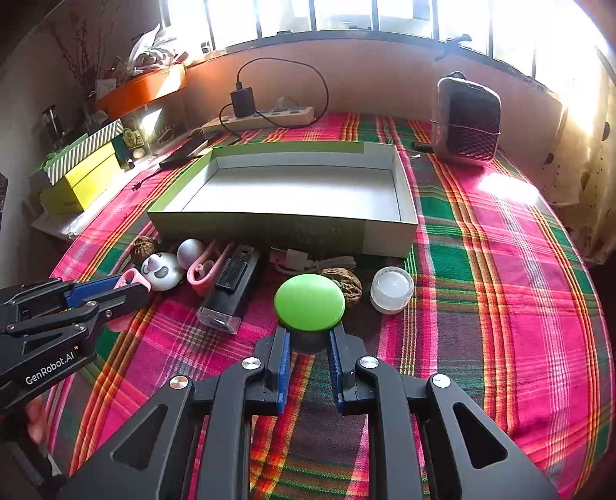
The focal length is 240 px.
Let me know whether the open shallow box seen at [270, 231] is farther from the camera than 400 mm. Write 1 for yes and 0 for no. 0
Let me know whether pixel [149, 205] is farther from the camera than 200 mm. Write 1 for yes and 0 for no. 1
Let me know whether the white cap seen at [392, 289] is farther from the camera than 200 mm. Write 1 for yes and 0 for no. 0
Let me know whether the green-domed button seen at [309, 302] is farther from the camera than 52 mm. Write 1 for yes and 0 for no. 1
